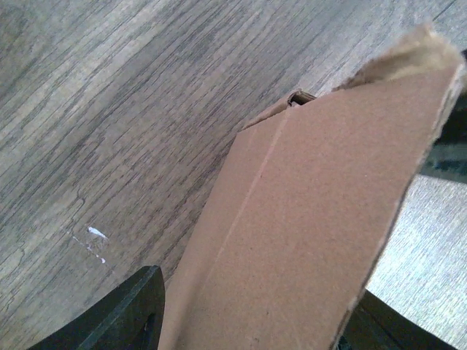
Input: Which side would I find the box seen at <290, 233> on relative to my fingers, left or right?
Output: right
